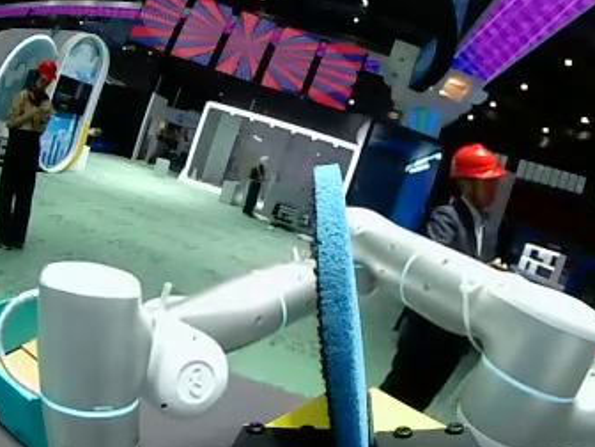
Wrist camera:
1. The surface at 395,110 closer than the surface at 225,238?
No
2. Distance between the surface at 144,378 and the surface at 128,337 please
0.05 meters
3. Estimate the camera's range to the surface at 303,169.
7.35 meters
